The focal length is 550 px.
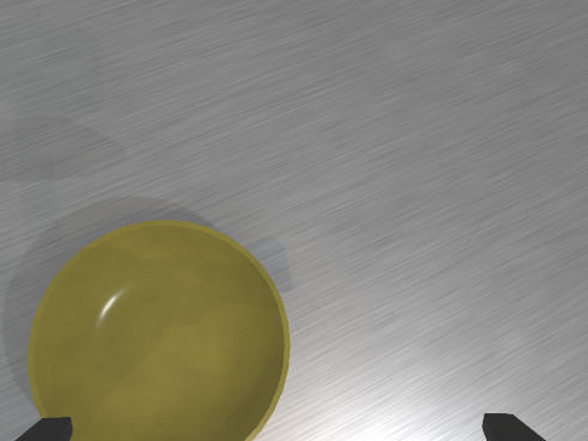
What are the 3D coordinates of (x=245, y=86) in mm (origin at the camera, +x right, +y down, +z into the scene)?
(-30, -83, 338)

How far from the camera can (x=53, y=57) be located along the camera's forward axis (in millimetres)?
317

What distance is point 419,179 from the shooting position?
35.2 cm

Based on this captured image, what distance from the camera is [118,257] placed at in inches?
11.41

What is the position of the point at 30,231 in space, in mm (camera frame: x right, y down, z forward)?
(-145, 6, 299)

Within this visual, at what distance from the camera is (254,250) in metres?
0.323

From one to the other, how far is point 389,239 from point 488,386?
0.346 ft

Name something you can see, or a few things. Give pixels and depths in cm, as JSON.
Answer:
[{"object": "bowl", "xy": [159, 352], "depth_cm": 29.9}]

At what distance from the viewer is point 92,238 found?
1.001 ft

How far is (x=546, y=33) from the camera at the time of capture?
1.280 feet

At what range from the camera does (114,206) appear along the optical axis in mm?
310

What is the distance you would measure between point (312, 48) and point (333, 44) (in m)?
0.015

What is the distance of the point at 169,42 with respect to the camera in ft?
1.092
